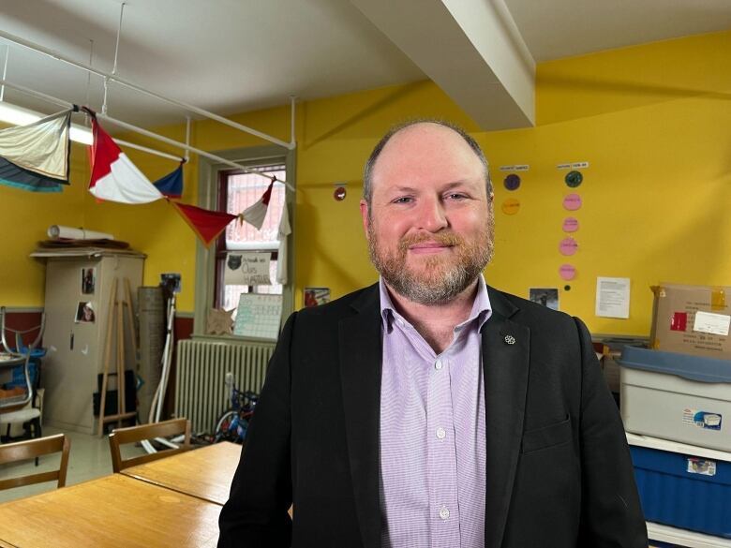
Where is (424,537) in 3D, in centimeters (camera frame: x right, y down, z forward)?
(11, 50, 95)

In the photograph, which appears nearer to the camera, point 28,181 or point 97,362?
point 28,181

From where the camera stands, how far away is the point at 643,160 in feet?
10.8

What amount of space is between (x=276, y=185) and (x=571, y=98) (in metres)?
2.69

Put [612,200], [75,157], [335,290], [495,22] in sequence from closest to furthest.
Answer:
1. [495,22]
2. [612,200]
3. [335,290]
4. [75,157]

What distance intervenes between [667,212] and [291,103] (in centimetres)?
311

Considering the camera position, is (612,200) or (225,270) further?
(225,270)

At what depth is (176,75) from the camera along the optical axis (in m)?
4.05

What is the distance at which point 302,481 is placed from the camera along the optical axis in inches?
38.9

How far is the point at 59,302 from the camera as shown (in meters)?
5.29

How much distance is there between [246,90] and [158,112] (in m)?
1.20

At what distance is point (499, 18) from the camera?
2842mm

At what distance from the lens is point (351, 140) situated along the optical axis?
14.2ft

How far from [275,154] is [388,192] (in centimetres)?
386

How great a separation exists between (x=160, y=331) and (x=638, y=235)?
4400 millimetres

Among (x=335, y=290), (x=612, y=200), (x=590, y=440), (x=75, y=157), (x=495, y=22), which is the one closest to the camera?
(x=590, y=440)

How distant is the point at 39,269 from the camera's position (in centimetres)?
546

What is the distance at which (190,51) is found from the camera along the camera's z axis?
3.63 meters

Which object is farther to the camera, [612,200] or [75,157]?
[75,157]

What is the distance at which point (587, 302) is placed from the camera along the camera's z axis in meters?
3.44

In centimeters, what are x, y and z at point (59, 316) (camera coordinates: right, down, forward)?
(-318, 44, 527)

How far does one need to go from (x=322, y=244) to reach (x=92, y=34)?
2.26m

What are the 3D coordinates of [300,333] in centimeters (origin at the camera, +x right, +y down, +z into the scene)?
(-15, 13, 113)
